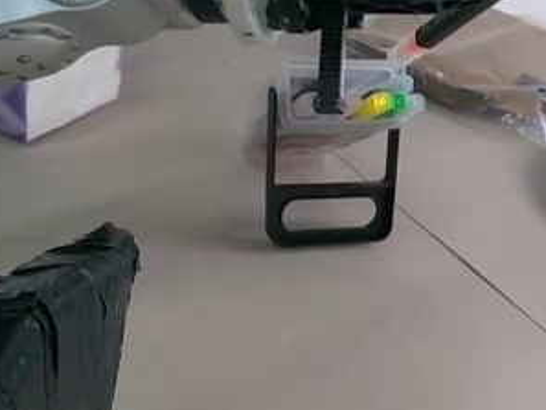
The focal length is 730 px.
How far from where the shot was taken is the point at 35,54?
0.31 m

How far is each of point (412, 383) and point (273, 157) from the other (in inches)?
5.26

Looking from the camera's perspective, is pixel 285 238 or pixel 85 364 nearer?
pixel 85 364

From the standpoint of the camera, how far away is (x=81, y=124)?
1.585 ft

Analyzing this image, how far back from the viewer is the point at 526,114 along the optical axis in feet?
1.82

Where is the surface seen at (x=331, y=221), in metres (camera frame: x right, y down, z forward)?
(0.035, 0.010, 0.419)

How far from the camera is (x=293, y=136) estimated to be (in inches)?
15.35

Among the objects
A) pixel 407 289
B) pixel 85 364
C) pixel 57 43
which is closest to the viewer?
pixel 85 364

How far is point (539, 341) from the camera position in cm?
36.0

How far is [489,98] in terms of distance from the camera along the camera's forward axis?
564 mm

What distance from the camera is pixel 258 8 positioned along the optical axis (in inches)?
11.33

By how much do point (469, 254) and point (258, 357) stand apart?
0.490 ft

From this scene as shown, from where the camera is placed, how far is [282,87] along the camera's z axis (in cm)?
37.2

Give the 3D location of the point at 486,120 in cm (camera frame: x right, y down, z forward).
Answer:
(16.9, -6.7, 56.5)

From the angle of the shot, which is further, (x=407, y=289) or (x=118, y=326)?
(x=407, y=289)

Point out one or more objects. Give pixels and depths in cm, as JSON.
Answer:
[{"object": "pen holder", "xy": [339, 138], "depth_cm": 41.2}]

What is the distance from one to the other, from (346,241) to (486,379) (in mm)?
111

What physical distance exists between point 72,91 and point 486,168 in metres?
0.28
